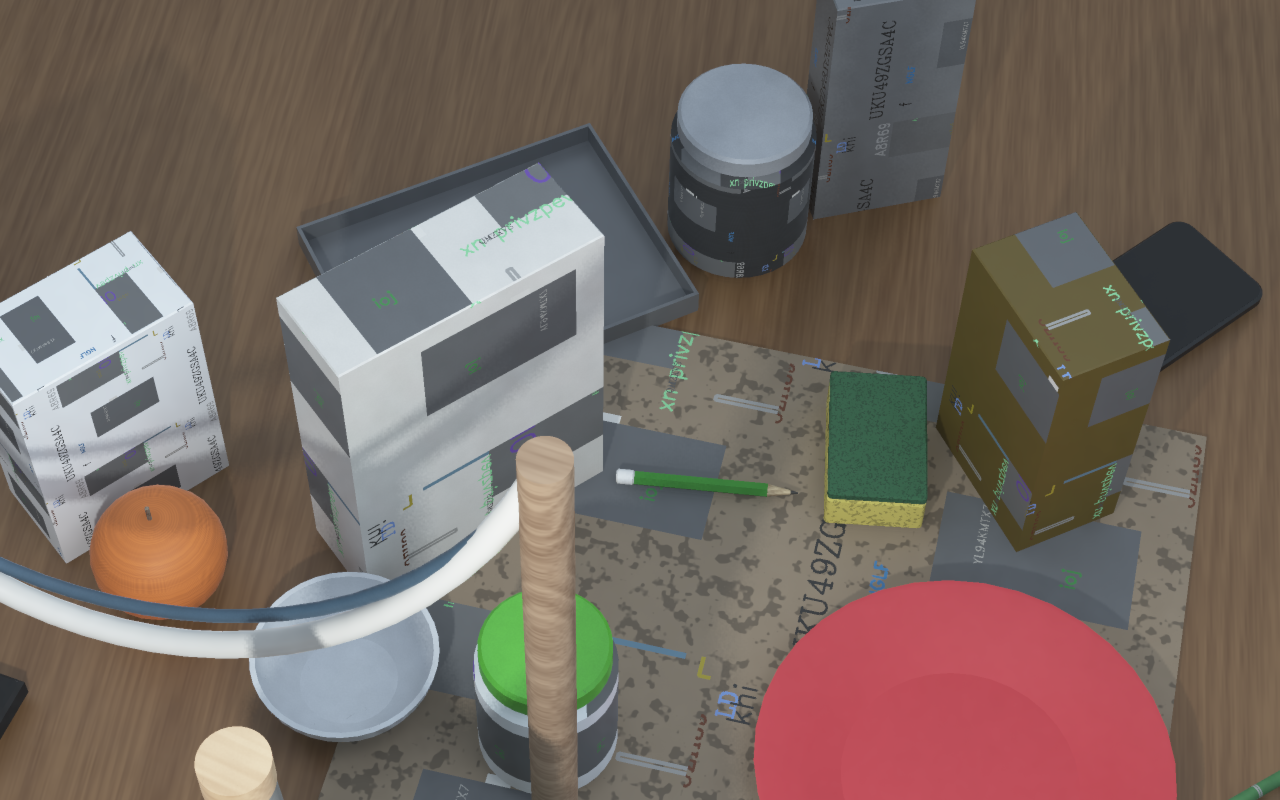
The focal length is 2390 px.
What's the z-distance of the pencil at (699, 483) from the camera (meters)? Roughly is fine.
Roughly 1.4 m.
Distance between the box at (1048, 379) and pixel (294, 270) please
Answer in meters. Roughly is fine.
Roughly 0.5 m.
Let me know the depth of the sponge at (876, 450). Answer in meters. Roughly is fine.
Roughly 1.3 m.
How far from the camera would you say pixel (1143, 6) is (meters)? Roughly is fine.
Roughly 1.6 m.
